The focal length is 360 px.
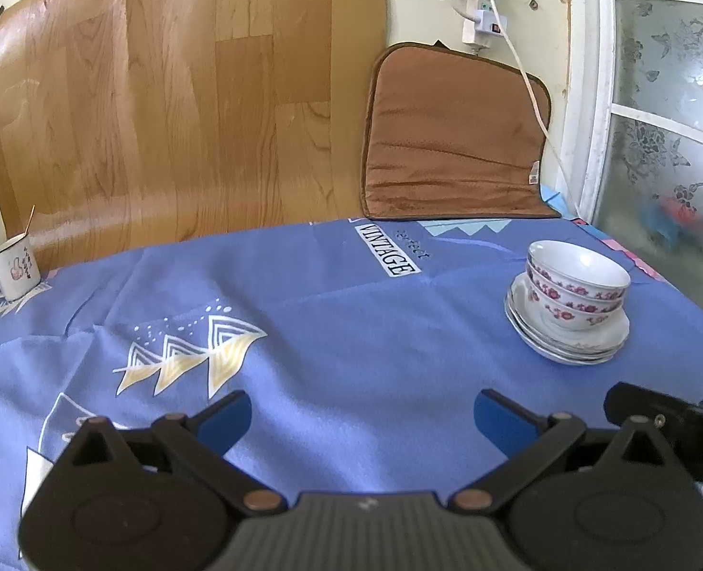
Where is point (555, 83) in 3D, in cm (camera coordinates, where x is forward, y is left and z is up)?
(56.4, -41.4, 43.0)

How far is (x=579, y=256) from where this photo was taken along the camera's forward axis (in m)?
0.265

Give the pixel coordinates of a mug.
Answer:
(12, 268)

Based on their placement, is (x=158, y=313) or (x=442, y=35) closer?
(x=158, y=313)

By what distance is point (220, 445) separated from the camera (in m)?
0.105

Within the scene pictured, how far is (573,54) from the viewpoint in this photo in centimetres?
52.1

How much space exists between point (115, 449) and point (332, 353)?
0.212m

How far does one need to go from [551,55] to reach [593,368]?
65.0 cm

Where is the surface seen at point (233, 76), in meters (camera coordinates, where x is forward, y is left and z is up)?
(0.460, 0.183, 0.322)

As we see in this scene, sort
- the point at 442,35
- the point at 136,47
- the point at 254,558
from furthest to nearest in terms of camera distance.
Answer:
the point at 442,35 > the point at 136,47 > the point at 254,558

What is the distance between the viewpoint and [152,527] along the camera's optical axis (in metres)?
0.042

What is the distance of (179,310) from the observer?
33.0cm

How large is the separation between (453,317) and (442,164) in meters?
0.379

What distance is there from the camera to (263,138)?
0.524 m

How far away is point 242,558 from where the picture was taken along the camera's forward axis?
0.039 m

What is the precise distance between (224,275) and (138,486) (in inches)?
13.86

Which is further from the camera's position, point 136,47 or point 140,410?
point 136,47

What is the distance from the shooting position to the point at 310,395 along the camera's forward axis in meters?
0.233
